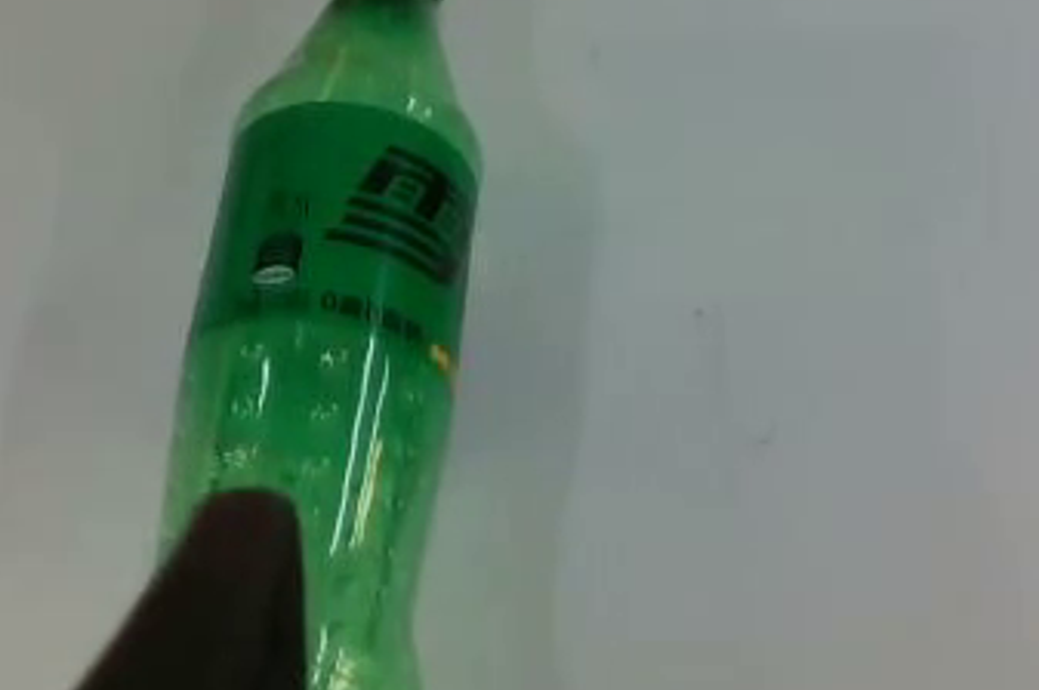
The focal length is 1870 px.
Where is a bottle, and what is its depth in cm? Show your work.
Location: (331, 309)
Edge pixels: (193, 329), (457, 356)
Span in pixels = sqrt((457 - 193)^2 + (356 - 329)^2) = 265 px
Actual span ≈ 5.7 cm
Distance = focal length * actual span / span in pixels = 1870 * 5.7 / 265 = 40.2 cm
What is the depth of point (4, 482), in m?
0.433
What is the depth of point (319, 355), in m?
0.386
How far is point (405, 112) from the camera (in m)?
0.431
